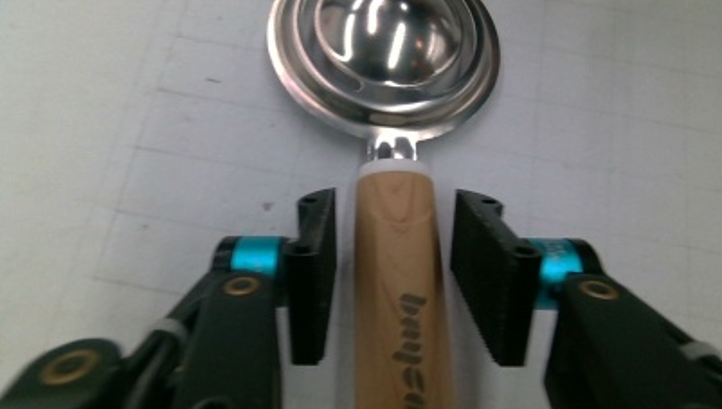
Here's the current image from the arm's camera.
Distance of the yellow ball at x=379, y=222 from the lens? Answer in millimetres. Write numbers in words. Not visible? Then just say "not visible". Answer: not visible
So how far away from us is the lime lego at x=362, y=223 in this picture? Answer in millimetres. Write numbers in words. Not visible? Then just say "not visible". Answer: not visible
Locate the ladle with one point. Not visible? Then just say "not visible". Answer: x=391, y=168
